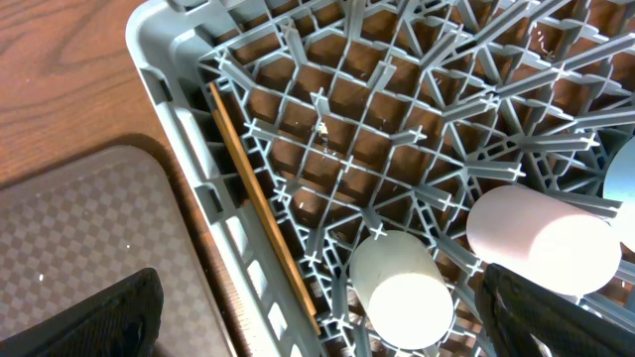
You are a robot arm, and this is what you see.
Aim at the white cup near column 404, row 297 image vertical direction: down
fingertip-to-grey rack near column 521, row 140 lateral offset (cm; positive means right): +19
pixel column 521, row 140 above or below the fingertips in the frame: above
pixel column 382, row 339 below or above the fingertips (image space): below
